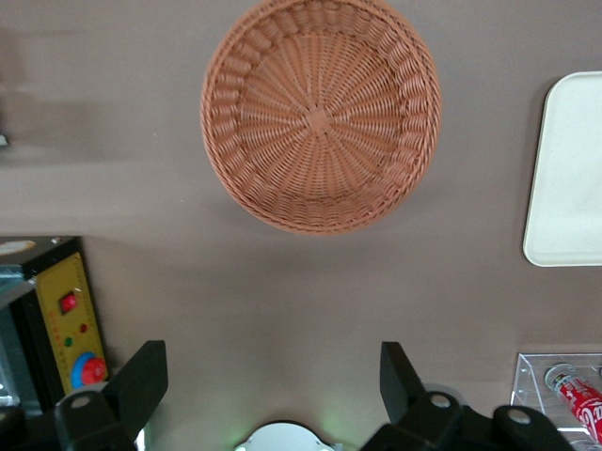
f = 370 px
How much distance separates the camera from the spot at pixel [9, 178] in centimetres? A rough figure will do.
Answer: 55
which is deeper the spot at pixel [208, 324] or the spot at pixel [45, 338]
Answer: spot at pixel [208, 324]
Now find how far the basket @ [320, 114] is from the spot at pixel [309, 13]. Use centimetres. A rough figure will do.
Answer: 12
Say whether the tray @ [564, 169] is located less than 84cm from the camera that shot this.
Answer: yes
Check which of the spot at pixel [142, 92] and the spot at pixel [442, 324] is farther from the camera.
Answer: spot at pixel [442, 324]
